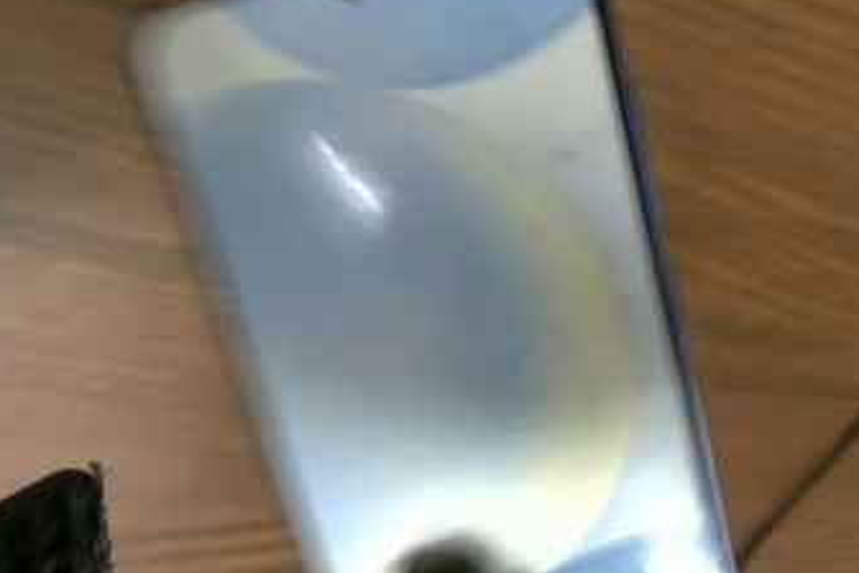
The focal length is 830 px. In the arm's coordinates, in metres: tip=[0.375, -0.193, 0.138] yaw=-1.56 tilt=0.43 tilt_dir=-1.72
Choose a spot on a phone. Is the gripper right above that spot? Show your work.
Phone: pixel (384, 90)
Spot straight below the gripper: (376, 294)
Gap right in the image ≈ 0.006 m
Gap up in the image ≈ 0.031 m
Image right, in the arm's axes = (cos(yaw), sin(yaw)) = (cos(-1.56), sin(-1.56)) = (0.011, -1.000)
Image up, in the arm's axes = (-sin(yaw), cos(yaw)) = (1.000, 0.011)
Move = gap right × image right + gap up × image up = 0.006 × (0.011, -1.000) + 0.031 × (1.000, 0.011) = (0.031, -0.006) m
New position = tip + move = (0.375, -0.193) + (0.031, -0.006) = (0.406, -0.199) m
Length of the move = √(0.031² + (-0.006)²) = 0.032 m
Lined up (within 0.02 m)? 0.032 ≥ 0.02, so no
